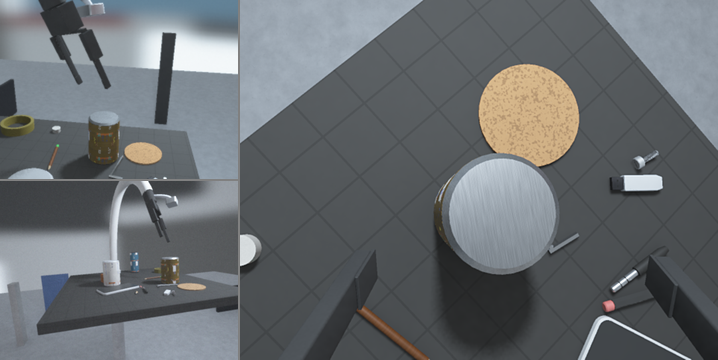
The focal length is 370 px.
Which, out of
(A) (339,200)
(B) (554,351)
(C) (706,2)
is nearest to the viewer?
(A) (339,200)

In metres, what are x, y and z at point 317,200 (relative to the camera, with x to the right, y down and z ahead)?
(-0.135, 0.017, 0.312)

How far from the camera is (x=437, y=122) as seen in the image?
1.097 ft

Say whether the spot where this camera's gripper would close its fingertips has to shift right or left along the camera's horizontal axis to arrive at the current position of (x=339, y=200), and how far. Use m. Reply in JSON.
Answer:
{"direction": "left", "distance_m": 0.130}

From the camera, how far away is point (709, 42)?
4.910 feet

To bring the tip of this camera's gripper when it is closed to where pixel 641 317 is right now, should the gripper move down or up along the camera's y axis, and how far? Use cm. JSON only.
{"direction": "down", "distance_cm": 9.5}

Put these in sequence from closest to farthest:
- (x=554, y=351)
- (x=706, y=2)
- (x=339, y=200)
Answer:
(x=339, y=200) < (x=554, y=351) < (x=706, y=2)

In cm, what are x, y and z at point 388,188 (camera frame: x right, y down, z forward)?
(-7.8, 0.7, 32.3)

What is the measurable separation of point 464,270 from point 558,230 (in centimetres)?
9.3

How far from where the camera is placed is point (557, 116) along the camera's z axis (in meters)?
0.35

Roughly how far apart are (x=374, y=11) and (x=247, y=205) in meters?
1.16

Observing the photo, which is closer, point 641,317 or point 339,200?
point 339,200

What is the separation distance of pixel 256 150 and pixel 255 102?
1.06 m

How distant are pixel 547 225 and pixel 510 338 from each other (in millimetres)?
151

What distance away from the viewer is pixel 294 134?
313mm

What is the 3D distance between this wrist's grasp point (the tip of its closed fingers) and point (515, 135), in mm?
210

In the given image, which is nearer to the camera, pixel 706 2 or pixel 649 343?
pixel 649 343

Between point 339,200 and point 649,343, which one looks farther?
point 649,343

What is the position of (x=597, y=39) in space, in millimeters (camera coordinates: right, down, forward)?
(116, -137, 368)

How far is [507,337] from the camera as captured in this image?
33.0 cm

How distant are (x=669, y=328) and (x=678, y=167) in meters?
0.15

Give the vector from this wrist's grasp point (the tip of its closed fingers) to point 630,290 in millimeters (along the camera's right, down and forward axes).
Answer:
(130, 70, 207)

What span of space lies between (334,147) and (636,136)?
282 millimetres

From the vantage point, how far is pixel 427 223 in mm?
326

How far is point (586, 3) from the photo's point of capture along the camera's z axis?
0.37 metres

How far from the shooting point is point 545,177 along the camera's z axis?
0.23 m

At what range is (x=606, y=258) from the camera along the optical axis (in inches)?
13.81
